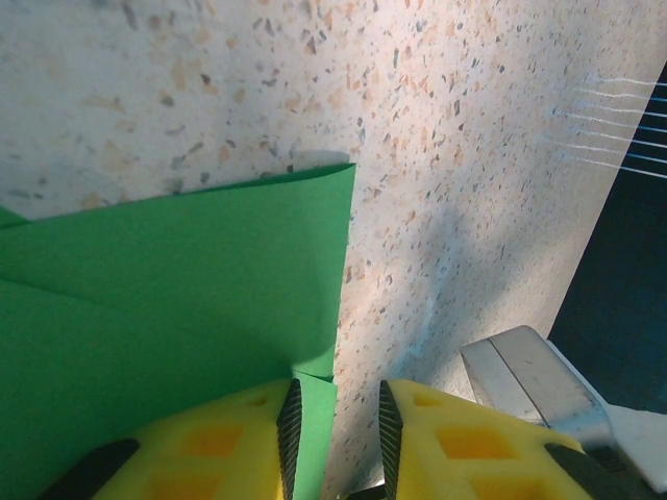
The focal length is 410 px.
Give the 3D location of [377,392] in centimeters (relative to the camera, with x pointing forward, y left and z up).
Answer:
(14.5, -1.6, -5.1)

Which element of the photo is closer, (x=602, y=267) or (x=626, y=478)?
(x=626, y=478)

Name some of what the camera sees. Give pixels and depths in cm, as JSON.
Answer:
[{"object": "folded paper", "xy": [178, 302], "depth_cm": 6.2}]

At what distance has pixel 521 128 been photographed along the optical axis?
0.160 m

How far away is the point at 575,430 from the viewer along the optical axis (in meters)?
0.093

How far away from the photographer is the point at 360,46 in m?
0.075

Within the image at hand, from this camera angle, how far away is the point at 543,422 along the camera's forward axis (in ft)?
0.313

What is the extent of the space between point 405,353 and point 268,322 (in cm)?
8.8

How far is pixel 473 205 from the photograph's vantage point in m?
0.150

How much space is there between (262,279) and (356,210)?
3.1 centimetres

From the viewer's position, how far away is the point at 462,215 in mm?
146

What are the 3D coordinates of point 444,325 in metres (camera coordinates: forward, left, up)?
(0.177, -0.048, -0.033)

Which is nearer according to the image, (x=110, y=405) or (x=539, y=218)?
(x=110, y=405)

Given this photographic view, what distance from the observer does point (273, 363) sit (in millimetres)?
85

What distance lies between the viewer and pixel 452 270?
15.9 cm

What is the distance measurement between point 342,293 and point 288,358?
22 mm

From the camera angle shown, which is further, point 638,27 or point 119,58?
point 638,27

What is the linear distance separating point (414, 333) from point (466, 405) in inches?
3.06
